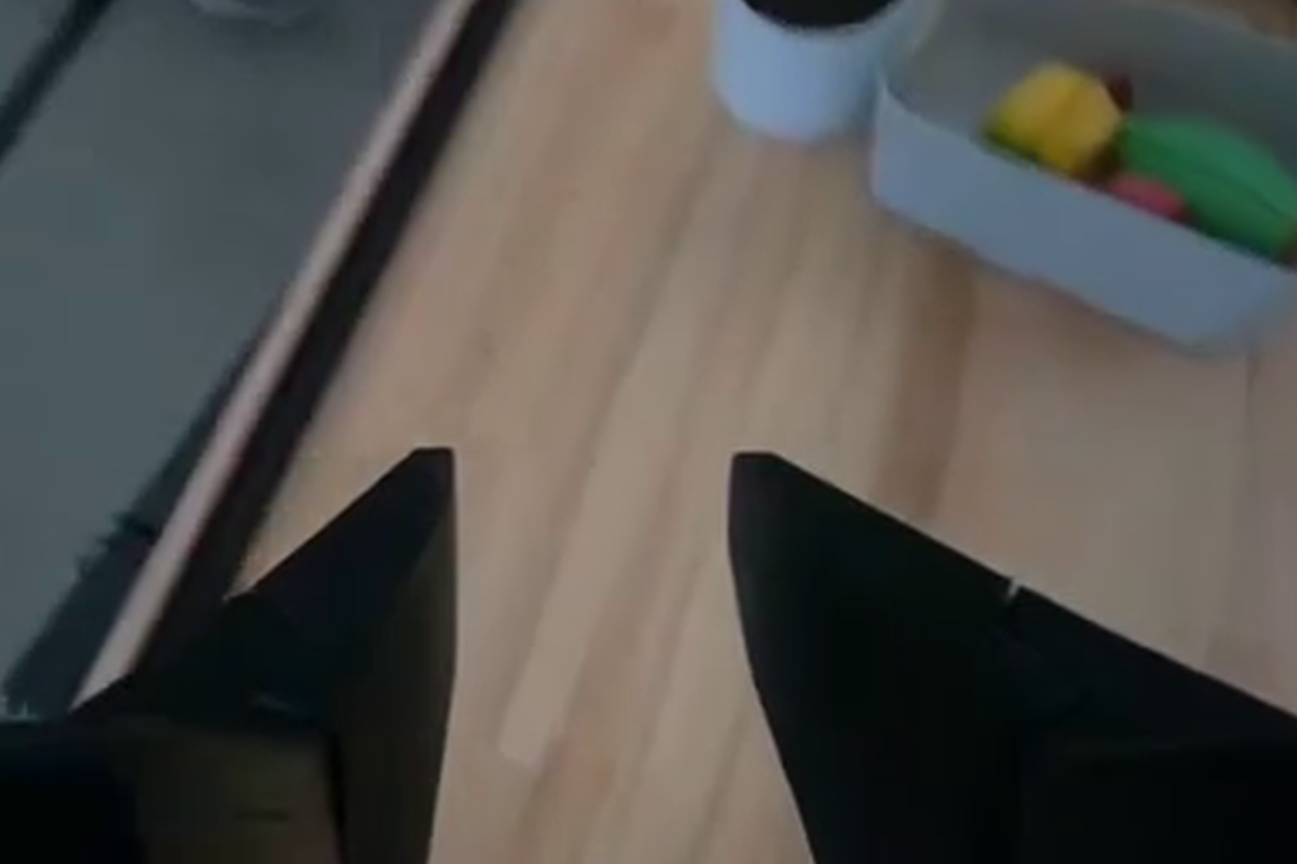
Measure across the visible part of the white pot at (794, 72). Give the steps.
Physical size ≈ 8.3 cm
Opposite edges: (715, 14), (879, 67)
Apparent size = √((879 - 715)² + (67 - 14)²) = 172 px
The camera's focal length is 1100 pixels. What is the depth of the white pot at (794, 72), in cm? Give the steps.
Depth = focal length × physical size / apparent size = 1100 × 8.3 / 172 = 53.1 cm
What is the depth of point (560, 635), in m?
0.463
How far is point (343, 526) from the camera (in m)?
0.087
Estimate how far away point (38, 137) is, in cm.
180.3
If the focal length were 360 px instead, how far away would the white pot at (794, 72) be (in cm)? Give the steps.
Depth = focal length × physical size / apparent size = 360 × 8.3 / 172 = 17.4 cm
